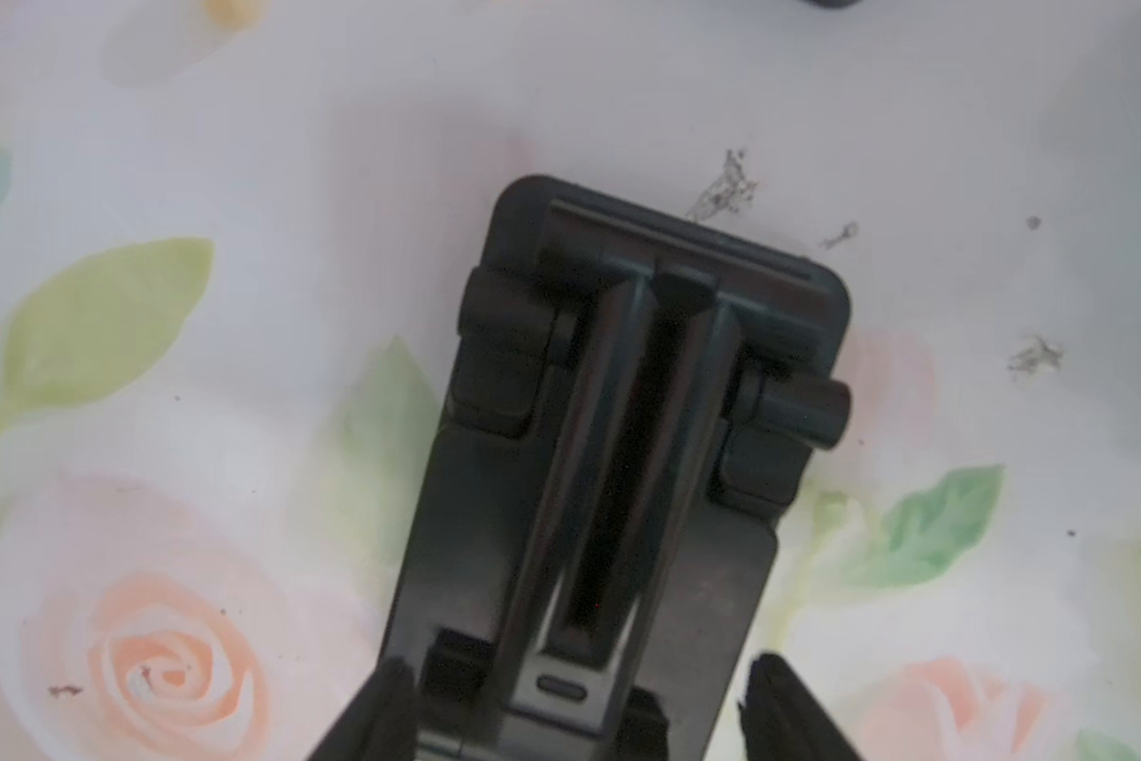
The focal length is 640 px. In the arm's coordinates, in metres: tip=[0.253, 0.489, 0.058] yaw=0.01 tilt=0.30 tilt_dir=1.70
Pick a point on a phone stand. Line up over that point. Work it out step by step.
Phone stand: at (611, 507)
Going straight down, the gripper lands at: (586, 616)
Error right in the picture: about 0.004 m
Error up in the picture: about 0.018 m
Picture right, in the arm's axes = (cos(yaw), sin(yaw)) = (cos(0.01), sin(0.01)) = (1.000, 0.010)
Picture up, in the arm's axes = (-sin(yaw), cos(yaw)) = (-0.010, 1.000)
Move = error right * picture right + error up * picture up = 0.004 * (1.000, 0.010) + 0.018 * (-0.010, 1.000) = (0.004, 0.018) m
Target = tip + move = (0.253, 0.489) + (0.004, 0.018) = (0.257, 0.507) m
Distance to move = sqrt(0.004^2 + 0.018^2) = 0.018 m
Lined up before moving (within 0.02 m)? 0.018 < 0.02, so yes
